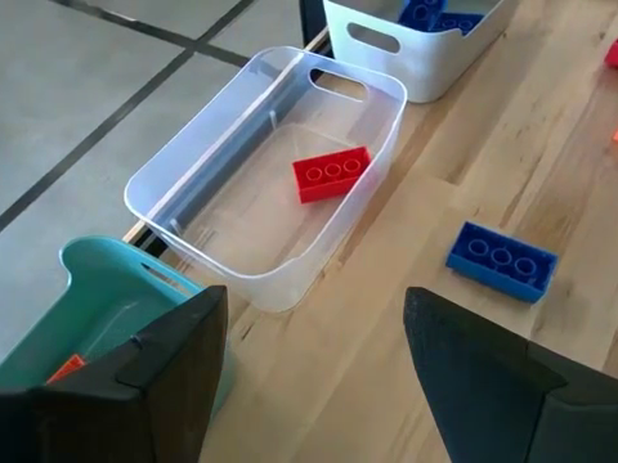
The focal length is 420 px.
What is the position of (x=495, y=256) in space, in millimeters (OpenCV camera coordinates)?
(131, 18, 300)

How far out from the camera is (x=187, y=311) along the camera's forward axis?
85 millimetres

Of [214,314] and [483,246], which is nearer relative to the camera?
[214,314]

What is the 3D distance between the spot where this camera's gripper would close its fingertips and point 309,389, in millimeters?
193

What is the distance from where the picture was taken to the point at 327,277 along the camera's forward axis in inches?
12.75

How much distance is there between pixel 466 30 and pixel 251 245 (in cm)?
31.0

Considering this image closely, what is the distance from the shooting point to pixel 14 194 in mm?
1585

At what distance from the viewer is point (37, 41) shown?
2.184 m

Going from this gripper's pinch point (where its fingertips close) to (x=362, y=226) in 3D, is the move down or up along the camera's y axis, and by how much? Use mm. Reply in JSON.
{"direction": "up", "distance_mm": 24}

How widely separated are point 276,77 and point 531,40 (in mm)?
270

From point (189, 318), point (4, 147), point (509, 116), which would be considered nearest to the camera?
point (189, 318)

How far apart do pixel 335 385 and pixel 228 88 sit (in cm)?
24.4

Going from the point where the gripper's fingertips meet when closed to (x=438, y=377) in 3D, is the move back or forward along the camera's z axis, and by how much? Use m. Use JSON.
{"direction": "back", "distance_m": 0.020}

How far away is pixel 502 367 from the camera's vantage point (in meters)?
0.069

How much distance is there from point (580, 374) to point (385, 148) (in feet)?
0.873

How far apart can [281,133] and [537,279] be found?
25.4 cm

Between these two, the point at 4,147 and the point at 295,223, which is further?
the point at 4,147

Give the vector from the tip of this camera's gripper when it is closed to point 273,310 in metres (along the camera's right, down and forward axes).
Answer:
(-0.031, 0.039, 0.202)

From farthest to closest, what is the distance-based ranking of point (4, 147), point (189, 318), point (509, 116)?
1. point (4, 147)
2. point (509, 116)
3. point (189, 318)

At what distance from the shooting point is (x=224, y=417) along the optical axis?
10.93 inches

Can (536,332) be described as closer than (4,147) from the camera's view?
Yes

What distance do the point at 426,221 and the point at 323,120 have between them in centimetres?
14.9

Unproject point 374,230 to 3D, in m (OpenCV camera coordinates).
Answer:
(0.052, -0.001, 0.342)

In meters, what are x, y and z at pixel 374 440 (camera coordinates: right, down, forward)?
(0.040, 0.131, 0.261)

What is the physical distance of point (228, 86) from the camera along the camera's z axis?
0.338m

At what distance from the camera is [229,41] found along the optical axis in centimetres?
199.8

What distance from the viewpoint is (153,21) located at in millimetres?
2169
